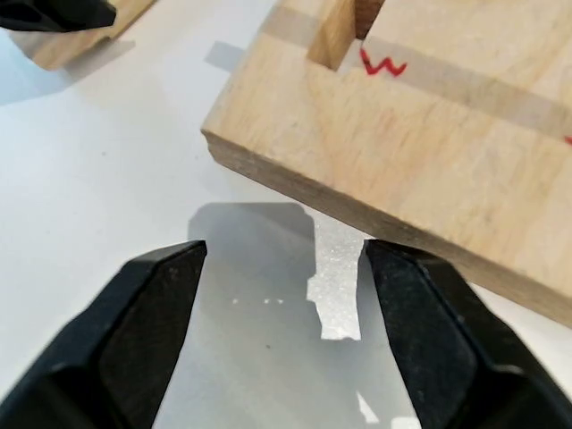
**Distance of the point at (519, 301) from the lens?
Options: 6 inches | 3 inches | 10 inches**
3 inches

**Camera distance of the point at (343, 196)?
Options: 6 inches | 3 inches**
3 inches

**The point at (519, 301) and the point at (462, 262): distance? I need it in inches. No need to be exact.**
1 inch

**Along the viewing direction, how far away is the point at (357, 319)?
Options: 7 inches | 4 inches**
4 inches

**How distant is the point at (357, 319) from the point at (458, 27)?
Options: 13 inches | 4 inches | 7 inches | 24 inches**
4 inches

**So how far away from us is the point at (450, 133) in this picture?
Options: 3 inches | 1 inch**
3 inches

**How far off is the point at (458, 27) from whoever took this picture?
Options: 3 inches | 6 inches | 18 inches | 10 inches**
3 inches

